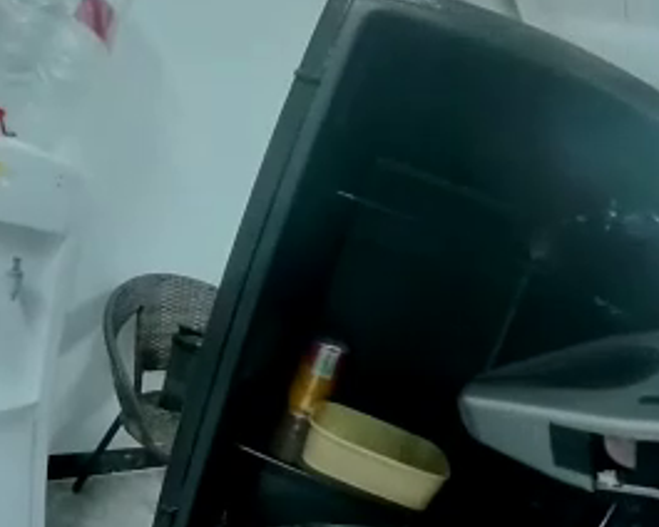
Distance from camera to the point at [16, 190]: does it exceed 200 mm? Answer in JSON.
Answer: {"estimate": true}
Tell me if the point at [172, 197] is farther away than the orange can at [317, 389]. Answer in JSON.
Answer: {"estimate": true}
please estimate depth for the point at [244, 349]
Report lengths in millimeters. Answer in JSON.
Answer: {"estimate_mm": 283}
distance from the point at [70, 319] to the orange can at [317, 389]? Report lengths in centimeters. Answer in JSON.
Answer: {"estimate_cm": 68.5}
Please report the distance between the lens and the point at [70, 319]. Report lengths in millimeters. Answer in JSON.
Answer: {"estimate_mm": 786}
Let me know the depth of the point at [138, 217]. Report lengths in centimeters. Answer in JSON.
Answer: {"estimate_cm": 87.6}
